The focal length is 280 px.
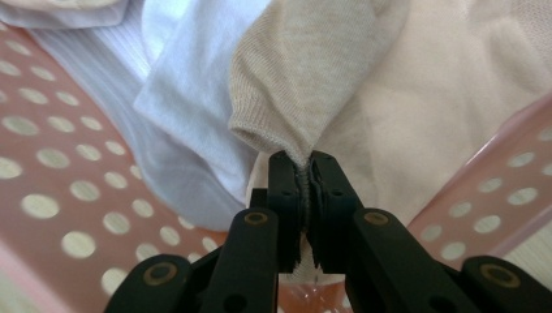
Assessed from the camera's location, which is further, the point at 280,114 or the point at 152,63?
the point at 152,63

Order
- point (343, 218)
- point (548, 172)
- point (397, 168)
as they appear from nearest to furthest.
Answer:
1. point (343, 218)
2. point (548, 172)
3. point (397, 168)

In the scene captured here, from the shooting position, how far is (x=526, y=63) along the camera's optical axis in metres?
0.118

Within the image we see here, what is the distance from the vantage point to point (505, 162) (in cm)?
11.6

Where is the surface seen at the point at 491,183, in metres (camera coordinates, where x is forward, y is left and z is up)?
(0.114, -0.087, -0.011)

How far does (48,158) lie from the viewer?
9.2 centimetres

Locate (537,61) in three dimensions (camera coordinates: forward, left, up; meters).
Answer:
(0.117, -0.109, 0.039)

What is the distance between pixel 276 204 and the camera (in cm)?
7.6

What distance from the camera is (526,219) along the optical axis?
9.1 centimetres

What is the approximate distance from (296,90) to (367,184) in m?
0.049

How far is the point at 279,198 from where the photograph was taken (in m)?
0.076

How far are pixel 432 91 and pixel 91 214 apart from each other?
14.3 cm

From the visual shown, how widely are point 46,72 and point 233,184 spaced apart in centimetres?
9.7

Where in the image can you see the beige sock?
(306,72)

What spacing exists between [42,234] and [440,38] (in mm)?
161

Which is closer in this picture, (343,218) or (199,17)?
(343,218)

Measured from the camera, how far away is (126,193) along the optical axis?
0.109m

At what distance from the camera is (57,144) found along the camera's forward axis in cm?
10.0

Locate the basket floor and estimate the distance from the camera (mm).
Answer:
[59, 170], 92 mm

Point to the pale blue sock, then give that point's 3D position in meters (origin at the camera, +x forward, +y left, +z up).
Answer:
(176,98), at (0.105, 0.037, 0.021)
